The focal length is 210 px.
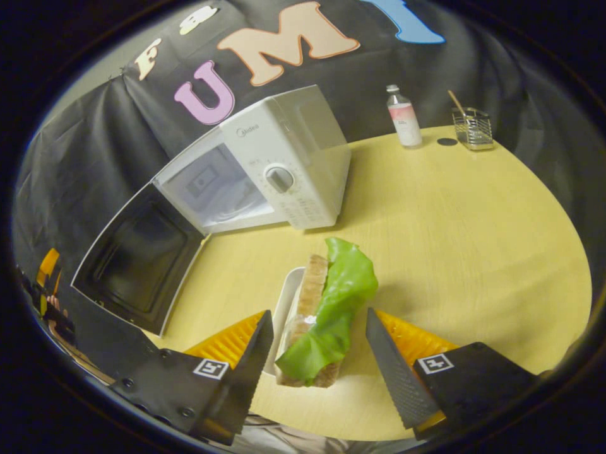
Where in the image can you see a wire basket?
(473, 128)

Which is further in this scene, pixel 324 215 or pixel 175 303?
pixel 175 303

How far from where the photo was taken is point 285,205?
319 millimetres

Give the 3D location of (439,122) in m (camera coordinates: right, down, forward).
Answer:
(0.387, -0.352, 0.409)

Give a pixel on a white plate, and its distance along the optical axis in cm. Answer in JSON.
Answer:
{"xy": [288, 296], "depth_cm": 24.9}

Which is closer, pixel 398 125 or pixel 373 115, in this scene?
pixel 398 125

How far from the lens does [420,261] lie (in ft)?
0.701

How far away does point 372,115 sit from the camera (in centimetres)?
47.9

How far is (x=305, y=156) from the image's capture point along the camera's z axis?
258 millimetres

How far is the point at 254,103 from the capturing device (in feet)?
1.784

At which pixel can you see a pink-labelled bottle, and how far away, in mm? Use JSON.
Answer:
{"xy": [404, 116], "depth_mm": 343}

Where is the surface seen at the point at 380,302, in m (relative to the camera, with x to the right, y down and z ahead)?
(0.087, 0.099, 0.203)

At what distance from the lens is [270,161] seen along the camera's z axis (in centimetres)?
25.4

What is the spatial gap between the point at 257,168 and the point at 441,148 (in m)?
0.402

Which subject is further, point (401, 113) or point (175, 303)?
point (175, 303)

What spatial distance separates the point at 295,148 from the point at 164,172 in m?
0.351

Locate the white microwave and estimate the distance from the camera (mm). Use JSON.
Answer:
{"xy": [290, 164], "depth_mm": 252}

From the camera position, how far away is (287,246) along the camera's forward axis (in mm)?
360

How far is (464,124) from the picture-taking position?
274mm

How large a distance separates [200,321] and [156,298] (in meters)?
0.167

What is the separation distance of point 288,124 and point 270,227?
0.256m
